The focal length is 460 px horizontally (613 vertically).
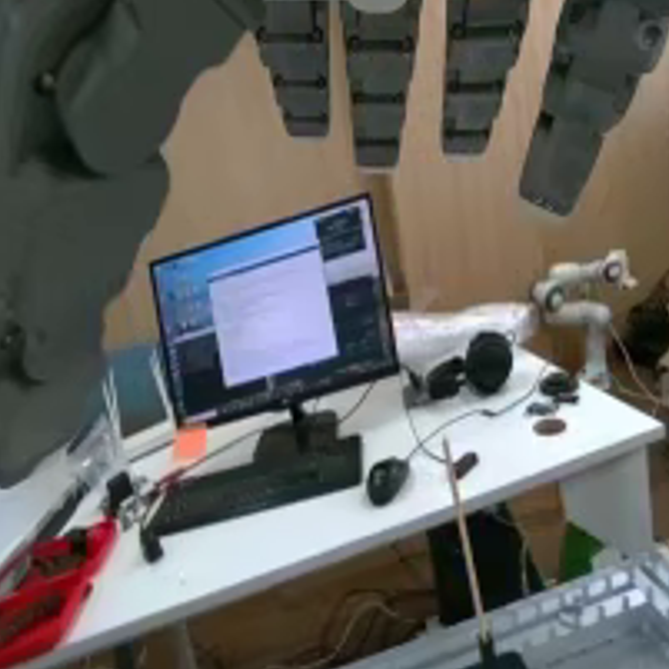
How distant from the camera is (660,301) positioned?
9.163 ft

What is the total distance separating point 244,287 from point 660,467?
2.119 m

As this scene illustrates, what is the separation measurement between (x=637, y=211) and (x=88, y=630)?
10.485ft

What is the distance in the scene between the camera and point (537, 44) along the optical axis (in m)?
2.480

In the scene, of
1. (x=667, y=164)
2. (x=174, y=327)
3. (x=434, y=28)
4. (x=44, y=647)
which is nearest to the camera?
(x=44, y=647)

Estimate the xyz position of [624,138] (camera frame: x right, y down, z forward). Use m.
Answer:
(1.773, -0.906, 2.688)

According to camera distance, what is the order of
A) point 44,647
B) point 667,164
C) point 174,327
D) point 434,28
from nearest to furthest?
point 44,647 < point 174,327 < point 434,28 < point 667,164

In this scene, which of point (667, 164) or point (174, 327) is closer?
point (174, 327)

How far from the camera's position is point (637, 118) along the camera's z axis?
2677 mm

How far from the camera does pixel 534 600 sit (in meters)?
0.448

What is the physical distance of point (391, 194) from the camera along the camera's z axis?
8.466ft

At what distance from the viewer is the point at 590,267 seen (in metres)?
2.563

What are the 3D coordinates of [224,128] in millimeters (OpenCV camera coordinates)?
(-629, -894, 2617)

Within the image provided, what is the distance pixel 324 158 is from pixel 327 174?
0.074 meters

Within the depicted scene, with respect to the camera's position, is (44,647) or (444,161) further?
(444,161)

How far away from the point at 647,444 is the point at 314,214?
2.440 ft

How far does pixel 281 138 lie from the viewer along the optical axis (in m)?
2.634

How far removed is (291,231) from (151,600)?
0.627 m

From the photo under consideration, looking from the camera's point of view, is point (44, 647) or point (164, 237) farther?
point (164, 237)

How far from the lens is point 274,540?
30.95 inches

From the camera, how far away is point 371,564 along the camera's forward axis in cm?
197.5

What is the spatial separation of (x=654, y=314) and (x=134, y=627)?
306.4 centimetres

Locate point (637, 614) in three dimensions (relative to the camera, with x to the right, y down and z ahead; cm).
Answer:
(27.7, 19.3, 40.8)
